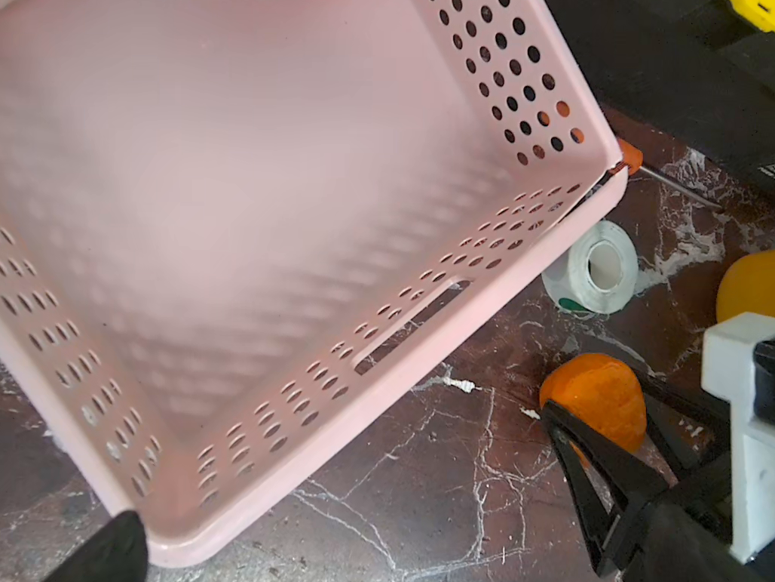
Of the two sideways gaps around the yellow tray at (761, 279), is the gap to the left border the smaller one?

No.

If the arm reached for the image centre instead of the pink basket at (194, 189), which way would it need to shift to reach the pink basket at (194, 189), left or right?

Left.

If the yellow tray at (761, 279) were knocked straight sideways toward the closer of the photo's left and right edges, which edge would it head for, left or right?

Right.

